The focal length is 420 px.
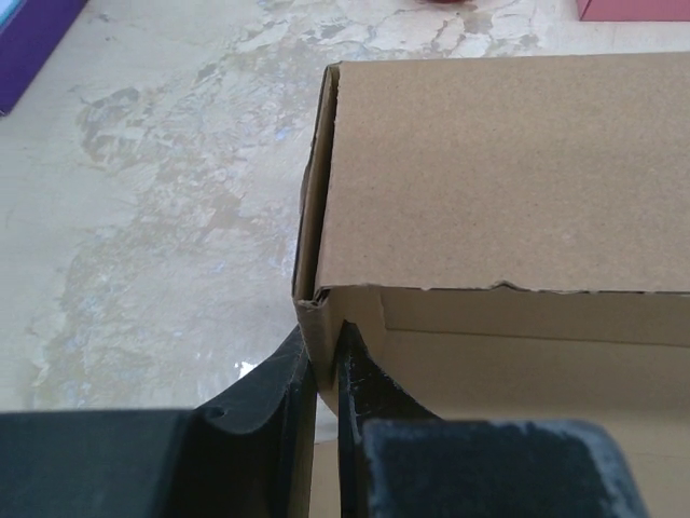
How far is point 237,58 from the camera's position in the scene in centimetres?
36.0

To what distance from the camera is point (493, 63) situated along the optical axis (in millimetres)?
120

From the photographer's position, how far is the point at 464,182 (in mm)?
101

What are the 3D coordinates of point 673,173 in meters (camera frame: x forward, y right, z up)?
(0.101, 0.078, 0.022)

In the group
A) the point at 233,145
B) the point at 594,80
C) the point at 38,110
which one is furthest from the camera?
the point at 38,110

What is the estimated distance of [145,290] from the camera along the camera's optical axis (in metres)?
0.289

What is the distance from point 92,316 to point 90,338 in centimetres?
1.5

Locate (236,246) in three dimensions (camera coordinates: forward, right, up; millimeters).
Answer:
(297, -81, 11)

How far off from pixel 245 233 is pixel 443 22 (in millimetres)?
252

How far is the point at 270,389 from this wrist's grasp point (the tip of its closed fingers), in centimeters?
6.1

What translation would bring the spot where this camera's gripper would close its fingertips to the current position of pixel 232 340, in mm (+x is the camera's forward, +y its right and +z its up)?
(125, -70, -26)

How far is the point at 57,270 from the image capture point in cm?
29.9

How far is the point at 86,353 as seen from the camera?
0.905ft

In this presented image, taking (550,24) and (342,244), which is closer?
(342,244)

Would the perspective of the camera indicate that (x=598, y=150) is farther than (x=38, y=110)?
No

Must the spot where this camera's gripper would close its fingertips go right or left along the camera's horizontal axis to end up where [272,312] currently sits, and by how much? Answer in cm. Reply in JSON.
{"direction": "left", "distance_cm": 4.5}

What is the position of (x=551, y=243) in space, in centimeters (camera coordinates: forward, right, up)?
(9.3, 4.4, 0.4)

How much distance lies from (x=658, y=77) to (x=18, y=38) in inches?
17.79

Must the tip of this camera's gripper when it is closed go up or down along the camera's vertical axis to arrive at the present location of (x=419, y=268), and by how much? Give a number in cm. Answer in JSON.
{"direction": "up", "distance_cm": 2.3}

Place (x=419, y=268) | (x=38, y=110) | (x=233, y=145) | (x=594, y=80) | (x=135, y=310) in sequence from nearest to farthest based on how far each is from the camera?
(x=419, y=268)
(x=594, y=80)
(x=135, y=310)
(x=233, y=145)
(x=38, y=110)

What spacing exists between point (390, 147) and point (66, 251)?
29.5 centimetres

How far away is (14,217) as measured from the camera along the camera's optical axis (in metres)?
0.317

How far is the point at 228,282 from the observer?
0.288 m

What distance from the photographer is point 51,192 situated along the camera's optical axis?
0.323m

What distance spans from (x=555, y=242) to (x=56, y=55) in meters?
0.458

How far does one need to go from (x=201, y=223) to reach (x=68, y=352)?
12.1 centimetres
